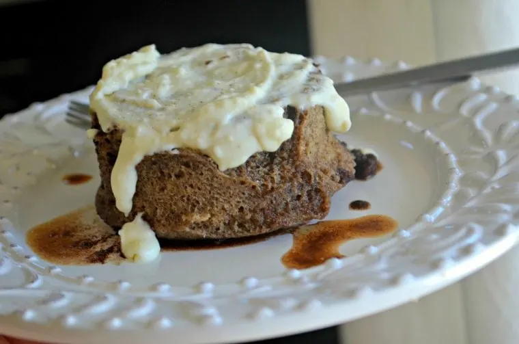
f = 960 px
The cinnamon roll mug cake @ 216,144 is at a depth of 299 mm.
